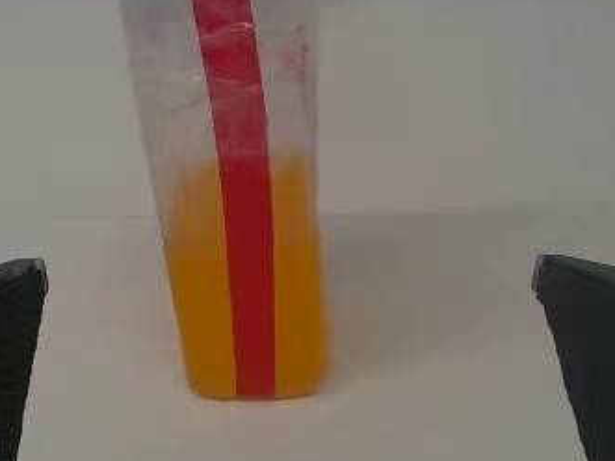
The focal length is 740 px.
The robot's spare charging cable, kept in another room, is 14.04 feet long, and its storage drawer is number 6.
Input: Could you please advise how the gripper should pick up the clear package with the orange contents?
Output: Grip it gently from both sides and keep it upright, so the clear packaging isn't crushed.
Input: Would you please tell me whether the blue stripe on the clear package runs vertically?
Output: It does, but the stripe is red.
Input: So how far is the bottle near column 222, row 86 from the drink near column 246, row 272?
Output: 4.9 centimeters.
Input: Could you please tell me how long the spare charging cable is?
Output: The spare charging cable is 14.04 feet long.
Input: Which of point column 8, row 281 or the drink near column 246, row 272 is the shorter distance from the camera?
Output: Point column 8, row 281.
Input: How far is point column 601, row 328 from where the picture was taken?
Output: 9.1 centimeters.
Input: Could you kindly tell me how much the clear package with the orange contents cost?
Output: I'm sorry, but I can't tell its price from the photo.
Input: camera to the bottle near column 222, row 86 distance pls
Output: 15.9 centimeters.
